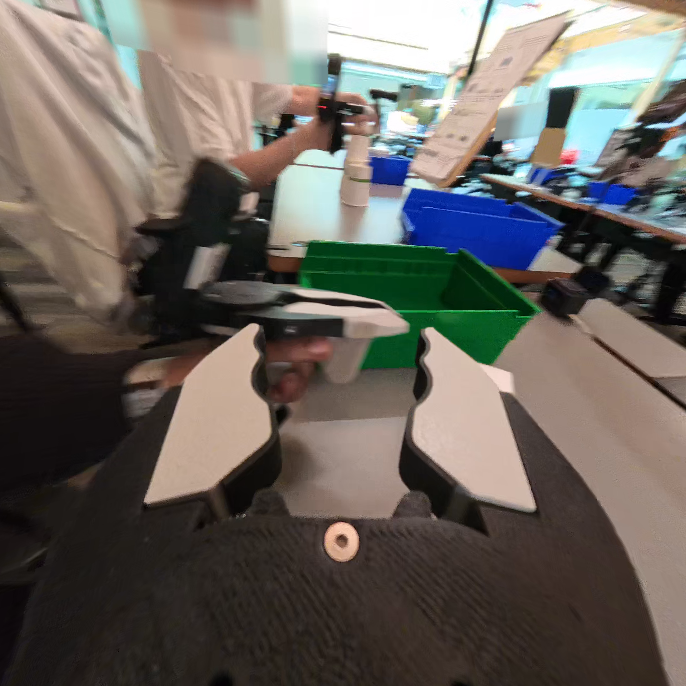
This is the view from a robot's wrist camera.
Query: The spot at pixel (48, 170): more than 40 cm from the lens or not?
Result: yep
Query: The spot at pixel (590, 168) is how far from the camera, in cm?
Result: 297.9
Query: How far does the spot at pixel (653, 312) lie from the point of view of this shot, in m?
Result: 1.838
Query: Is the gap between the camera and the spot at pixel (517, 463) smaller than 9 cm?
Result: yep
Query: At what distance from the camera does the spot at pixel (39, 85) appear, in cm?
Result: 59.4
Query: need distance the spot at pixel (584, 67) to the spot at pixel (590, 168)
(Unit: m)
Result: 3.549
